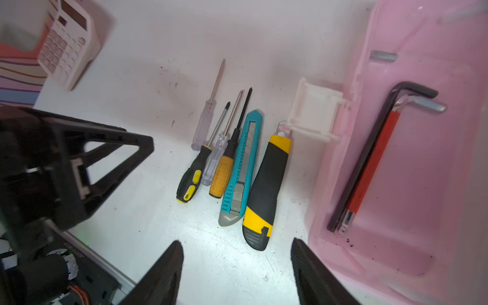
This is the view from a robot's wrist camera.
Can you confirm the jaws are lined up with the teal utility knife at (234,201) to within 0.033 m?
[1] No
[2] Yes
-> 1
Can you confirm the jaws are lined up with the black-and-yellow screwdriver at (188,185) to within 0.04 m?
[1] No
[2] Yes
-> 1
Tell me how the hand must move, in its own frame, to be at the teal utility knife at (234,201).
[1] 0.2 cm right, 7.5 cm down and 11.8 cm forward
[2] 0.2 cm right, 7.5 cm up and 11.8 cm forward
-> 1
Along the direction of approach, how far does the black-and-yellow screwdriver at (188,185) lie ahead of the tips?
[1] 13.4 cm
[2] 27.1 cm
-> 1
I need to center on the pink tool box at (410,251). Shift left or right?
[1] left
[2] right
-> 2
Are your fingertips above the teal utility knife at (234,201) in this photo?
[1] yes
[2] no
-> 2
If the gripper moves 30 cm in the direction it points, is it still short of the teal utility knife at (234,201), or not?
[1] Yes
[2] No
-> 2
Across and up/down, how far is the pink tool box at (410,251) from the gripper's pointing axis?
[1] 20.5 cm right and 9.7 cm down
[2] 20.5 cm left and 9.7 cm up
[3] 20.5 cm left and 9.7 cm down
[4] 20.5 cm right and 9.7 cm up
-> 1
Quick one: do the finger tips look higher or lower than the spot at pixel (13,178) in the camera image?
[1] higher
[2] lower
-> 2
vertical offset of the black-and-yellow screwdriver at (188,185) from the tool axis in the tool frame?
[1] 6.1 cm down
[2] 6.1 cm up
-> 1
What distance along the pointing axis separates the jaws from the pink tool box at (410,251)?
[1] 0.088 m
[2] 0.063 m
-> 2
